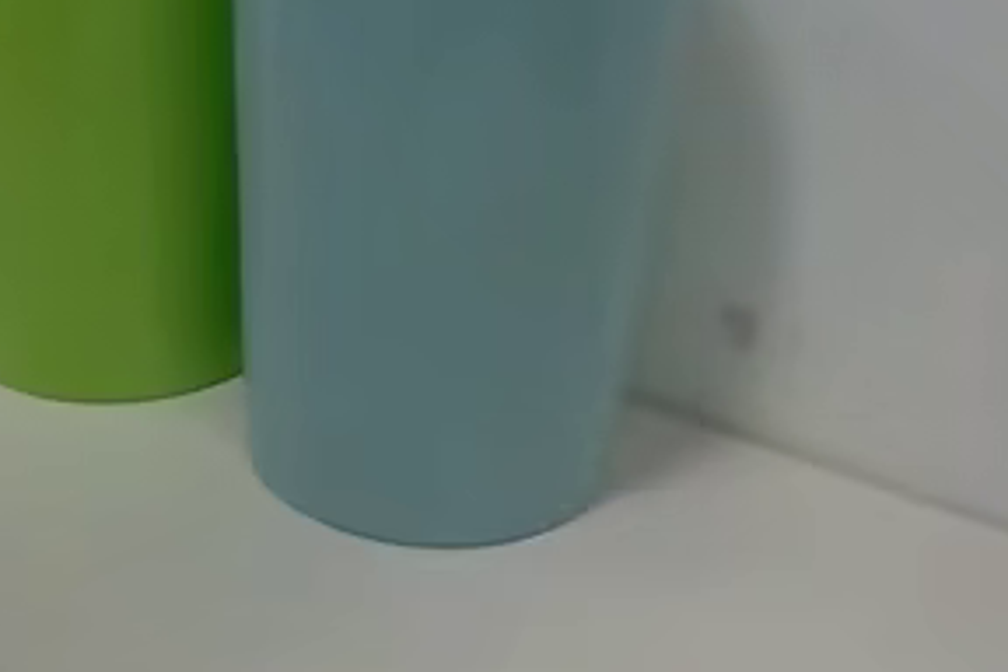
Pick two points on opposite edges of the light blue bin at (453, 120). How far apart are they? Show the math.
Physical span: about 14.2 cm
Edges: (243, 190), (656, 190)
Span in pixels = 656 - 243 = 413 px
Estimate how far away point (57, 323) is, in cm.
56.4
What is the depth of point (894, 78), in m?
0.50
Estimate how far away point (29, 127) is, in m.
0.52
